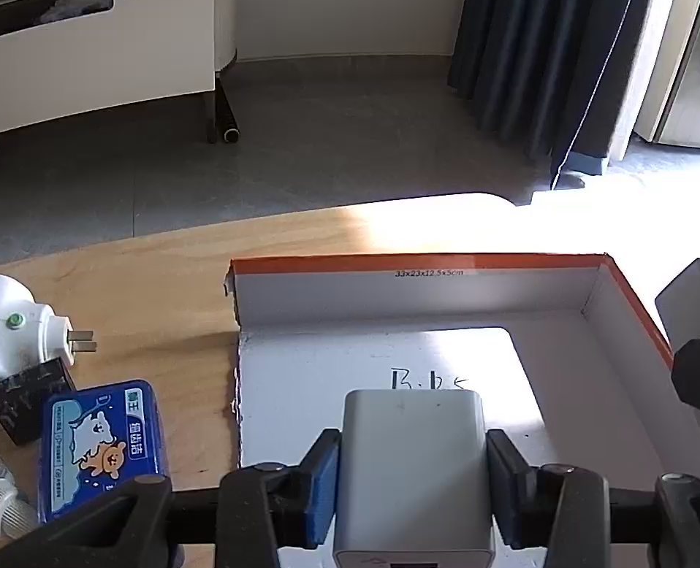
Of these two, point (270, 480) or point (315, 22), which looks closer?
point (270, 480)

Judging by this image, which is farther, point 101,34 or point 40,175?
point 40,175

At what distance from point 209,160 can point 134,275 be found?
2.910ft

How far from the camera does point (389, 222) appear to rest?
0.394 m

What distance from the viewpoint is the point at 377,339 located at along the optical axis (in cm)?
30.3

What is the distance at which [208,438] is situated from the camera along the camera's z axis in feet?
0.833

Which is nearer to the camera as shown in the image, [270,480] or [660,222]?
[270,480]

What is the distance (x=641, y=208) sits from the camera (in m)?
1.163

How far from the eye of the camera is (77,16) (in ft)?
2.707

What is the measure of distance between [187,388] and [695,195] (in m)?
1.446

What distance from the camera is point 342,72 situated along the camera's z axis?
1520mm

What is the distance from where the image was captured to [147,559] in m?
0.070

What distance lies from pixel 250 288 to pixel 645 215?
1143mm

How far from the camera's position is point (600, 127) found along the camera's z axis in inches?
43.49

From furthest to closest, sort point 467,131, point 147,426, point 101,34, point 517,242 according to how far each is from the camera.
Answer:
point 467,131
point 101,34
point 517,242
point 147,426

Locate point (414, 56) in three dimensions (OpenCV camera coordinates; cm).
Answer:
(18.0, -69.0, 154.4)

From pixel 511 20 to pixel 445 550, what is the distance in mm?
1284

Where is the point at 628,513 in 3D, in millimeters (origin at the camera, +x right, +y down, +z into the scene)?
(49, 41, 82)

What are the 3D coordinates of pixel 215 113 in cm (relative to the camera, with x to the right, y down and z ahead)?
(-31.1, -38.9, 118.4)

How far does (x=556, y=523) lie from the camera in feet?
0.246

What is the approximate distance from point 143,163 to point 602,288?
3.555ft

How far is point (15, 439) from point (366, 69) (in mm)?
1497

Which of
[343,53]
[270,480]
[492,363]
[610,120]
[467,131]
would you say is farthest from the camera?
[343,53]
